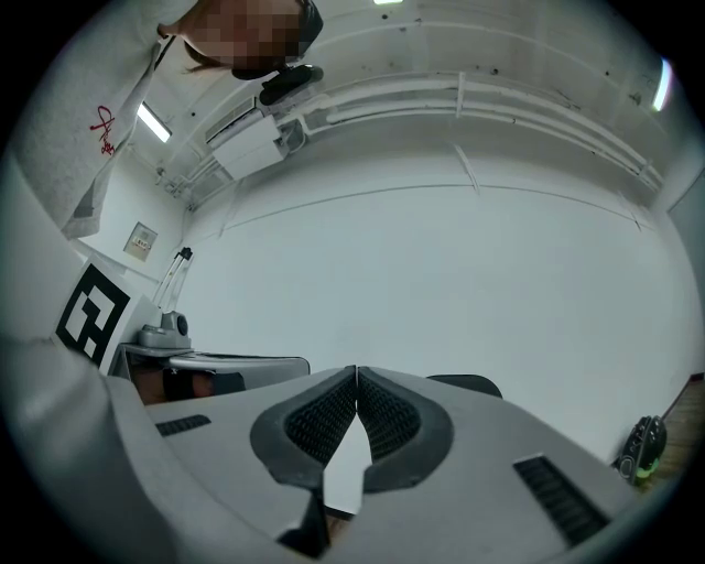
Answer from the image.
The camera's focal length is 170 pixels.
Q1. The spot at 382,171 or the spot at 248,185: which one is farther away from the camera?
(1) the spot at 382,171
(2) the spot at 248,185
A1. 2

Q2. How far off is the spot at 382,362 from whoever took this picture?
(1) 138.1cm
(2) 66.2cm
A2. 2

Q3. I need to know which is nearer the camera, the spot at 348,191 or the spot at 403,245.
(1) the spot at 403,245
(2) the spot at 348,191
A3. 1

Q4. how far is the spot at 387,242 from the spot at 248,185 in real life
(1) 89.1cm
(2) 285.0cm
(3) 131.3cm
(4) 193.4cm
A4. 4

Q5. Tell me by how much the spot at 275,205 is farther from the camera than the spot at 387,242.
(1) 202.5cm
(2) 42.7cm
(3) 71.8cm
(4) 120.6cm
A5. 2

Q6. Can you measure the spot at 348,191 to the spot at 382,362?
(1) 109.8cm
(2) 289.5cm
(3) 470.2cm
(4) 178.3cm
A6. 1

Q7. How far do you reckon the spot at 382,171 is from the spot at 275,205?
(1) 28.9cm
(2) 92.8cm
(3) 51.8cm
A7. 2

